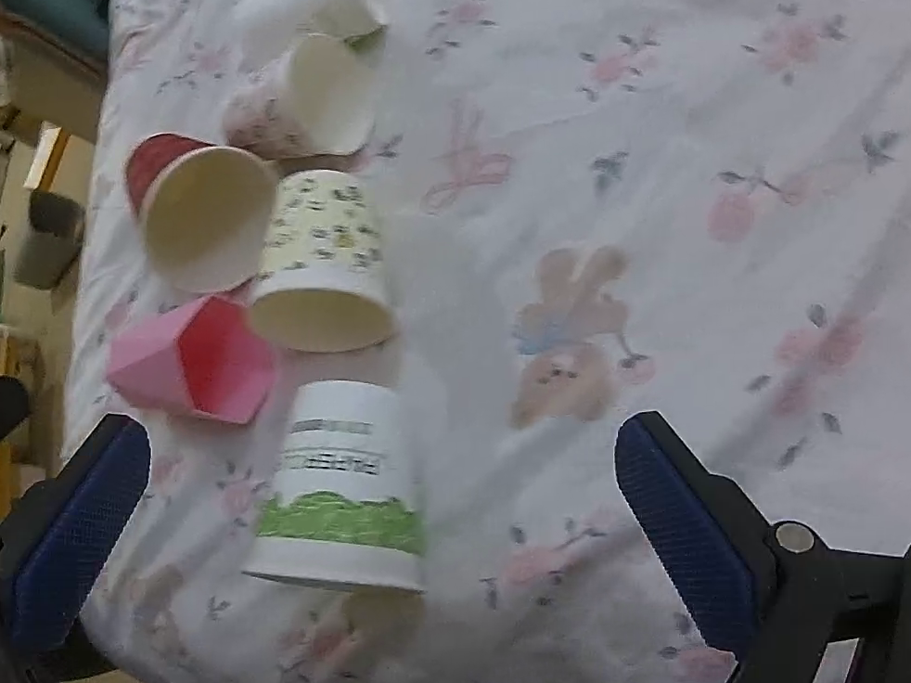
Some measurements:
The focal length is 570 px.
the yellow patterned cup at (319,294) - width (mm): 56
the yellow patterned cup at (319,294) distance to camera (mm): 239
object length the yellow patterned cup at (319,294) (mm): 89
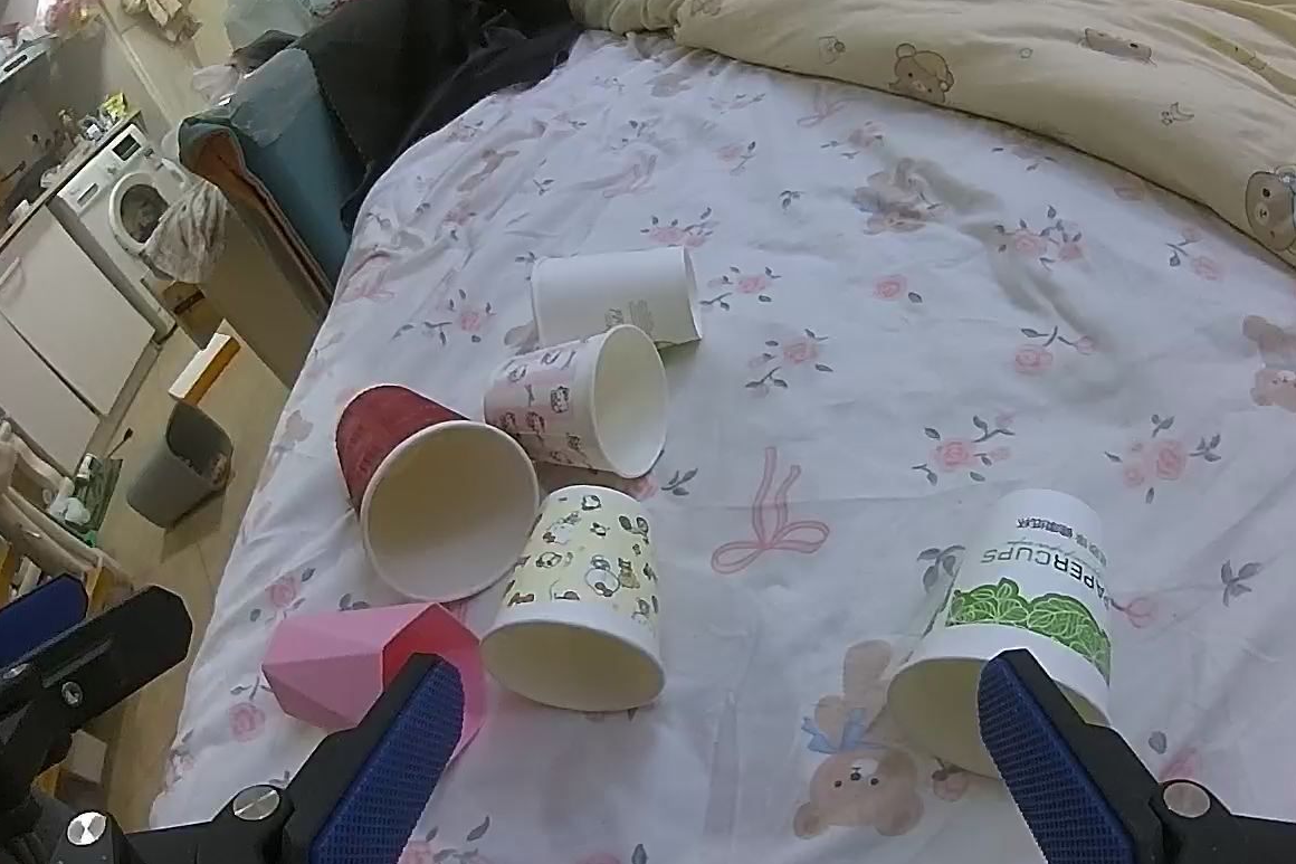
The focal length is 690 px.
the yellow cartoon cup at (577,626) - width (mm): 57
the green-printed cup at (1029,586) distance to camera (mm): 187
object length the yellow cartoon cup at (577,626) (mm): 89
